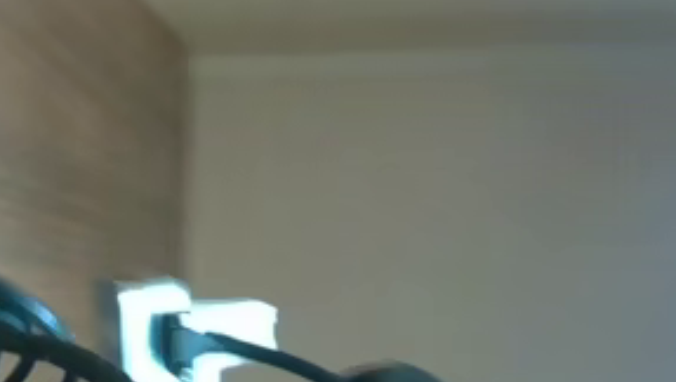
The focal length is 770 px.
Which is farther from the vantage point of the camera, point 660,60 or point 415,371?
point 660,60

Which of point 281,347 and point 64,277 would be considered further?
point 281,347

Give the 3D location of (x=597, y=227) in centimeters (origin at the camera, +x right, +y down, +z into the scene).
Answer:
(29.7, 4.7, 97.1)

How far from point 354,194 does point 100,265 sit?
0.383 meters

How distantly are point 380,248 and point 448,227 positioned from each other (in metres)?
0.086

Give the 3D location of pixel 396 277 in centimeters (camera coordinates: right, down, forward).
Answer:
(6.9, 10.9, 98.2)

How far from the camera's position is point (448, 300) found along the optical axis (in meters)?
0.974

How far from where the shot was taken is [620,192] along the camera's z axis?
0.974 meters

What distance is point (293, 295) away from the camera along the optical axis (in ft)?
3.254

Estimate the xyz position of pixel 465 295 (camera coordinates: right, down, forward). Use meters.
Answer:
(0.150, 0.130, 0.972)

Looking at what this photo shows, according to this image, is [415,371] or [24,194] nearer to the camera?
[415,371]

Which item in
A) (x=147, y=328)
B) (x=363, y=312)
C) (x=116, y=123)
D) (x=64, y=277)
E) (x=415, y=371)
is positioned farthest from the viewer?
(x=363, y=312)

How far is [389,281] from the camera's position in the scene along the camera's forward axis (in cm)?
98.1

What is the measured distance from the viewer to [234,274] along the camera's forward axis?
3.288 feet

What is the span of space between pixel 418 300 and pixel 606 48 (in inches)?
14.51

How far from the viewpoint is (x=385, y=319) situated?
0.977m

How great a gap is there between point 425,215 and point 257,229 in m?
0.212

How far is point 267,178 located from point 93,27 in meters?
0.369

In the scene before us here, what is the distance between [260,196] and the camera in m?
1.010

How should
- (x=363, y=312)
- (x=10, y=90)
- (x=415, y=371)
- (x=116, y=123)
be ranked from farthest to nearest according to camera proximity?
(x=363, y=312)
(x=116, y=123)
(x=10, y=90)
(x=415, y=371)

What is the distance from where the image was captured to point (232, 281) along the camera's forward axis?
1.001 m

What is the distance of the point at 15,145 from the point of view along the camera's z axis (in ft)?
1.792

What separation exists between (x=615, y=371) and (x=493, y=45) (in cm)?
41.3
